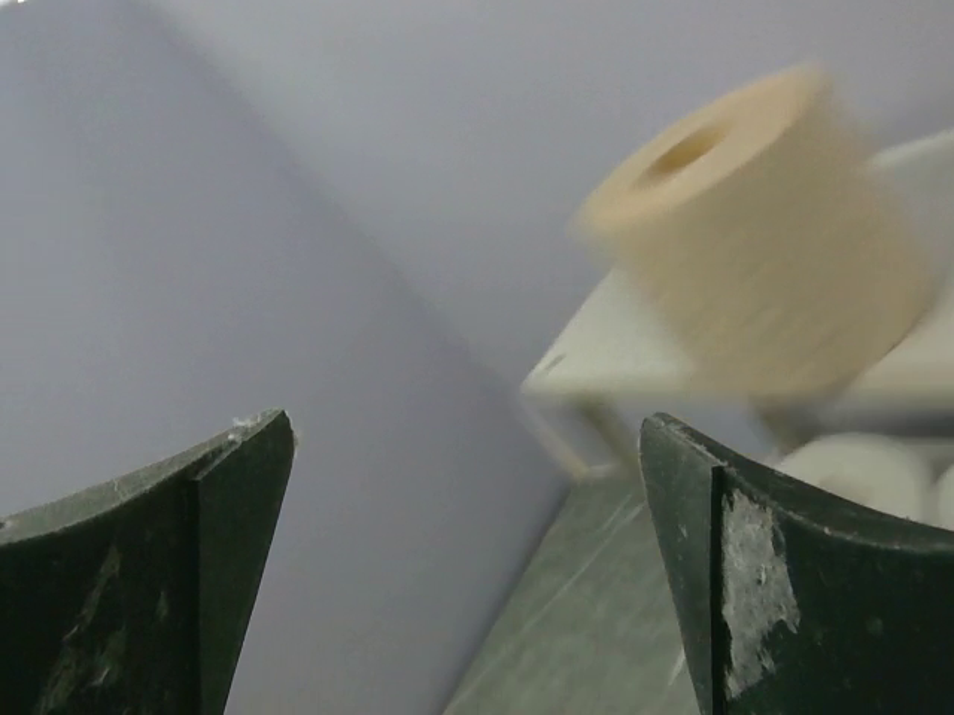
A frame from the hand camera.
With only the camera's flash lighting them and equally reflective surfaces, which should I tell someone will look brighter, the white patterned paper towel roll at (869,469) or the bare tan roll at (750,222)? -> the bare tan roll
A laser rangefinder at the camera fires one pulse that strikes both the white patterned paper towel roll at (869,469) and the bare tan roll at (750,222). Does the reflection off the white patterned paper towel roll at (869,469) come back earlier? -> no
